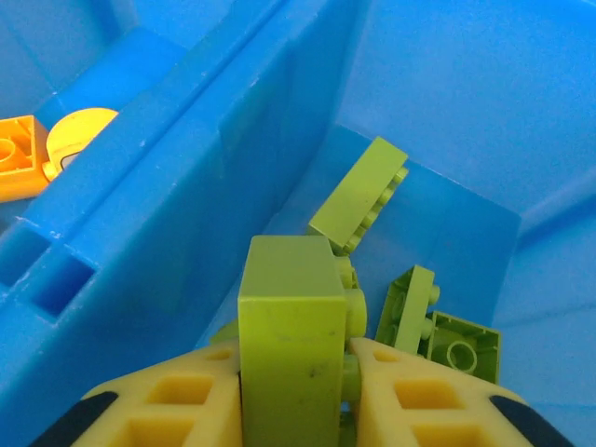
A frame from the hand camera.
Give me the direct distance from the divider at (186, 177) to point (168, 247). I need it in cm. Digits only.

2.0

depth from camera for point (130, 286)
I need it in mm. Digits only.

83

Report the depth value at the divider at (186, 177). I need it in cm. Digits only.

8.3

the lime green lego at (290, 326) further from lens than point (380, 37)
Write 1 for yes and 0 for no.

0

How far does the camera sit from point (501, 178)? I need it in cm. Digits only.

19.8

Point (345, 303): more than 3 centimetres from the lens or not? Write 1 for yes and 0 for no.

1

